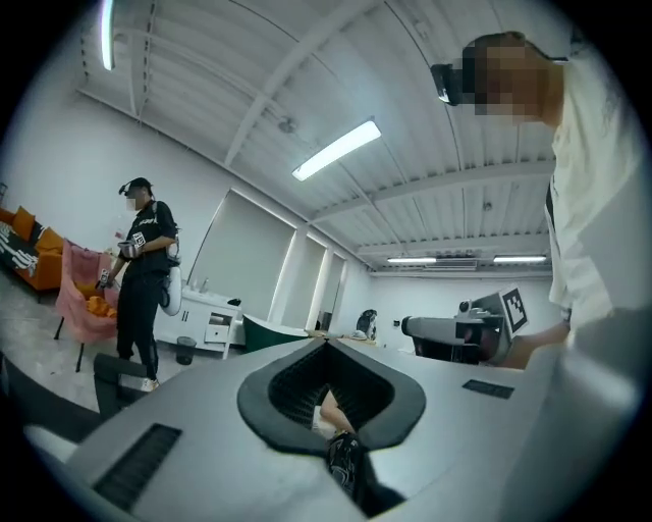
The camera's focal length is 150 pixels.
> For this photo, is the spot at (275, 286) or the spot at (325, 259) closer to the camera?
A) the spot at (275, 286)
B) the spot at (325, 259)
A
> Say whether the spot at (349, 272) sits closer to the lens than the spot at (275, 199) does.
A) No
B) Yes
A
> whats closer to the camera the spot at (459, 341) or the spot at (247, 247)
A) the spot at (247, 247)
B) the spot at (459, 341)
B
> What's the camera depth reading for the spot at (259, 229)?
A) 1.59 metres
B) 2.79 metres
B
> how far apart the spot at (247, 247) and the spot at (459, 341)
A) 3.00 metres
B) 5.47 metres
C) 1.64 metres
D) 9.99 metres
A
